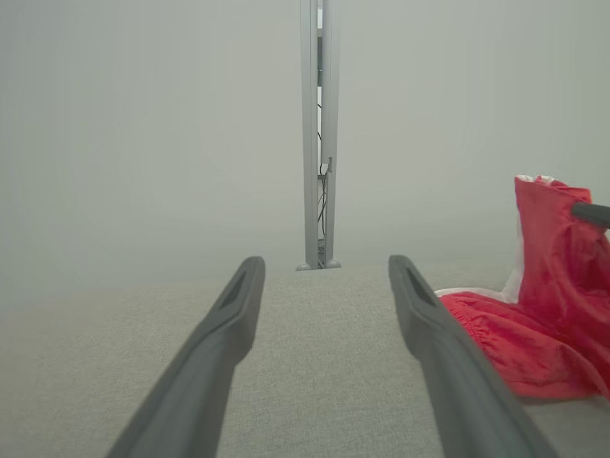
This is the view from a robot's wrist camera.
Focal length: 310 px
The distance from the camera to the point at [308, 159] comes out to 0.704 metres.
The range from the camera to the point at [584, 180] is 0.766 metres.
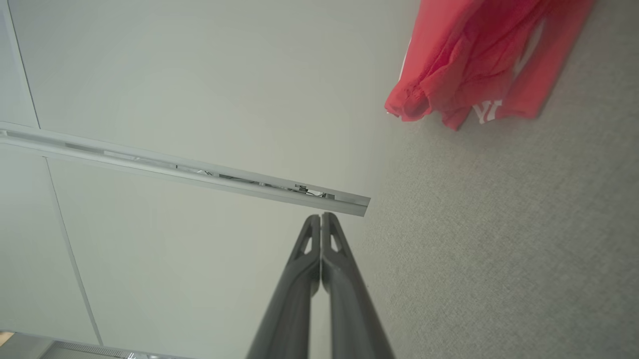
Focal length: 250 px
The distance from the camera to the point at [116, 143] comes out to 0.696 metres.
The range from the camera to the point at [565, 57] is 0.149 metres.
